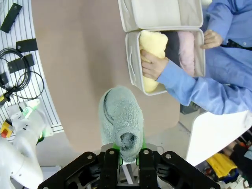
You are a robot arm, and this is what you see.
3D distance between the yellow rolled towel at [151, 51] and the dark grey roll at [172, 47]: 0.127 m.
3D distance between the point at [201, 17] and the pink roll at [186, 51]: 0.159 m.
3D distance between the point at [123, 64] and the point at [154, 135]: 1.723 m.
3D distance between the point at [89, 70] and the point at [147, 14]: 0.326 m.
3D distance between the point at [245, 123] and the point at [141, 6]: 1.614 m.
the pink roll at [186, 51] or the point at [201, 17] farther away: The pink roll at [186, 51].
